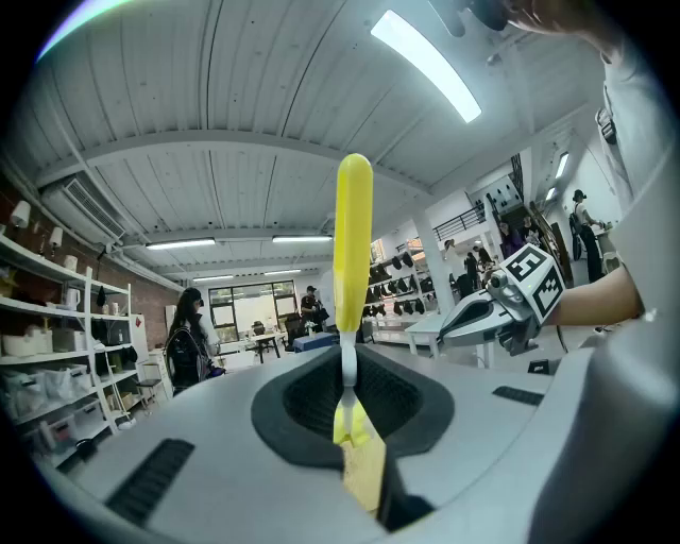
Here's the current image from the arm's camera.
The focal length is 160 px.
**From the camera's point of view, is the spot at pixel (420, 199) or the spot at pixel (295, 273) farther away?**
the spot at pixel (295, 273)

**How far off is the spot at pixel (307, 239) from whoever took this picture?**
3.0 m

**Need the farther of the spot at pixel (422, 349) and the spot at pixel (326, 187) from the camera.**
the spot at pixel (422, 349)

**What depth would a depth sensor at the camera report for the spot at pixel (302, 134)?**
1.3 m

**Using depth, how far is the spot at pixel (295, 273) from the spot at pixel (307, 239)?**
2.7 m

